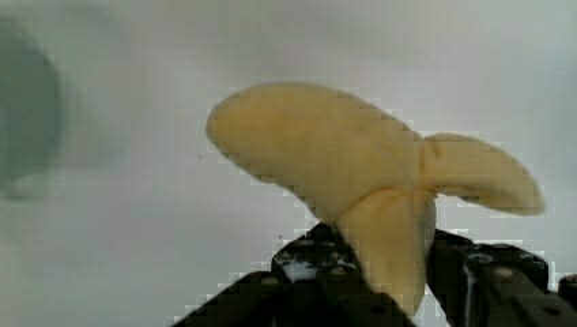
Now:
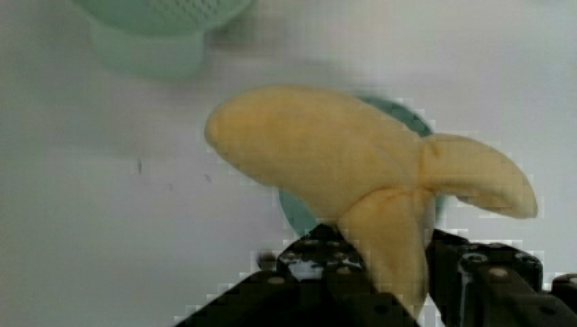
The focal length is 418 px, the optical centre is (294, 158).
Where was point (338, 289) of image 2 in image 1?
on the gripper
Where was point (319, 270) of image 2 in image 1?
on the gripper
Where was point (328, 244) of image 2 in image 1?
on the gripper
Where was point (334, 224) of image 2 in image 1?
on the gripper
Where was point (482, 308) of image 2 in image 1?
on the gripper
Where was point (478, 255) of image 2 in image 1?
on the gripper
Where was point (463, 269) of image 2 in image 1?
on the gripper
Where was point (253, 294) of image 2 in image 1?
on the gripper
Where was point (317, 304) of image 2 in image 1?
on the gripper
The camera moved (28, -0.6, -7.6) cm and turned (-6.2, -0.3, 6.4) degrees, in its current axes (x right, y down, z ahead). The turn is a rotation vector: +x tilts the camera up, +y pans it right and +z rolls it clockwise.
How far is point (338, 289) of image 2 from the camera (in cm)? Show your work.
Match in image 1: it moves with the camera, so can't triangulate
Depth by eye ≈ 10.2 cm
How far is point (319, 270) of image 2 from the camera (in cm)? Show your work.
Match in image 1: it moves with the camera, so can't triangulate
Depth by eye ≈ 11.6 cm
